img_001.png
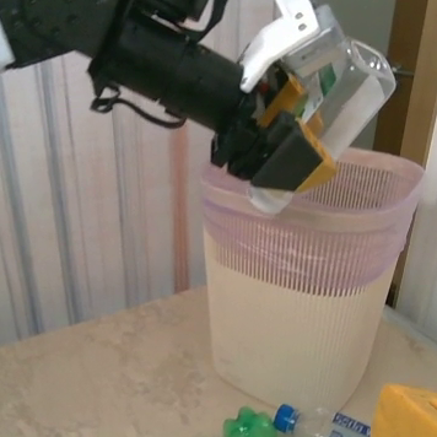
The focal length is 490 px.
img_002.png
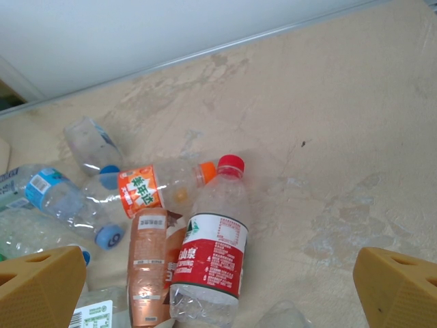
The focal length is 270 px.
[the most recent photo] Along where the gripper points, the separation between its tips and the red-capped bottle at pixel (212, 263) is 10 cm.
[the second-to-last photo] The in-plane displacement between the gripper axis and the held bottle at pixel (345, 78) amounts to 13 cm right and 1 cm up.
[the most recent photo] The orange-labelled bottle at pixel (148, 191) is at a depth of 30 cm.
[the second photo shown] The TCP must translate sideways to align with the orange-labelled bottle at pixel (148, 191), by 8 cm left.
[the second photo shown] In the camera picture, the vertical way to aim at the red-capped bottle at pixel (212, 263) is down.
